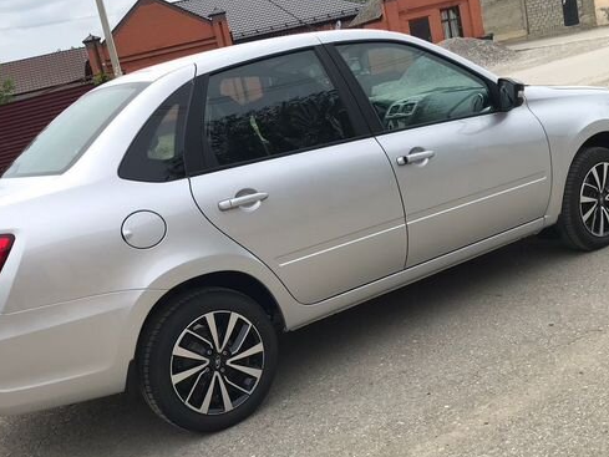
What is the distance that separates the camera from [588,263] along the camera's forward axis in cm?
492

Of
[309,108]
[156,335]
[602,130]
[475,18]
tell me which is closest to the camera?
[156,335]

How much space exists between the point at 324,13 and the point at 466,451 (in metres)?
44.6

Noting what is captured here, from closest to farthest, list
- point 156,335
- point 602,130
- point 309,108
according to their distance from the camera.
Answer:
point 156,335 → point 309,108 → point 602,130

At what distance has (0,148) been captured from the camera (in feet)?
65.0

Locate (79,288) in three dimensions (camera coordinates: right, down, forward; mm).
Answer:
(-964, 256, 3158)

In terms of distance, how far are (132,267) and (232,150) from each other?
31.7 inches

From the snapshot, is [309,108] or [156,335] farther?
[309,108]

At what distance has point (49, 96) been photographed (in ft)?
64.7

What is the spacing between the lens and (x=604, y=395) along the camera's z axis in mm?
3249

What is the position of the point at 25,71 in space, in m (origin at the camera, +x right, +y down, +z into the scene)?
(-20.06, -11.26, 53.77)

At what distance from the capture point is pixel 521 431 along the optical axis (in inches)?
122

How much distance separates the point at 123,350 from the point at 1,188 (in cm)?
101

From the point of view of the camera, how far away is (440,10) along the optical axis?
44.9 meters

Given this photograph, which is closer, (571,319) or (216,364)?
(216,364)

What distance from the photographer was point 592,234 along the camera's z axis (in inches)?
199

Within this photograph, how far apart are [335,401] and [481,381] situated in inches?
28.5

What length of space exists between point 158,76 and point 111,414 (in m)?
1.84

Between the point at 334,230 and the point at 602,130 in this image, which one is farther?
the point at 602,130

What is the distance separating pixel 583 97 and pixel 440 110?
128cm

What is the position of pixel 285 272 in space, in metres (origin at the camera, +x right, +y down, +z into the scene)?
(-0.09, 0.22, 3.72)

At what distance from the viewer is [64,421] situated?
4.07 meters

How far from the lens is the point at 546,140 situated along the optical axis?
4.72 metres
